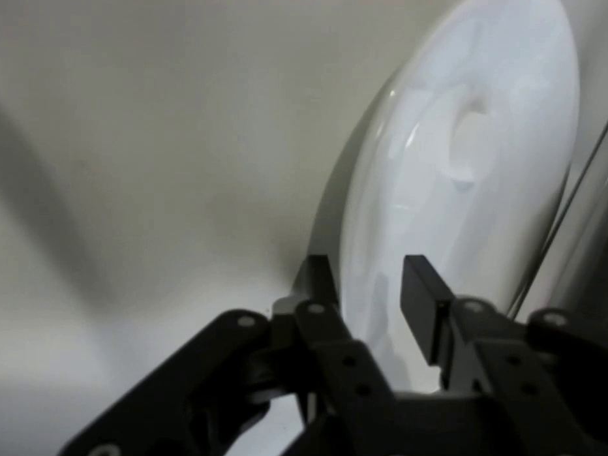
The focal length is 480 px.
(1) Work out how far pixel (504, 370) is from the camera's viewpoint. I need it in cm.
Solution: Around 9.6 centimetres.
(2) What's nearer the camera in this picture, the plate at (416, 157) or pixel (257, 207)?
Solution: Pixel (257, 207).
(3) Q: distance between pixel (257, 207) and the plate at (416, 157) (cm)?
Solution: Around 7.3 centimetres.
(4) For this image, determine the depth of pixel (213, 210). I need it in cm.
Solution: Around 13.7 centimetres.
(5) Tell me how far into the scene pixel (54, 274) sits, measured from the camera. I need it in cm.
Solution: Around 11.3 centimetres.
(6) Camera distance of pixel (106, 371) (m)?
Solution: Around 0.130 metres.
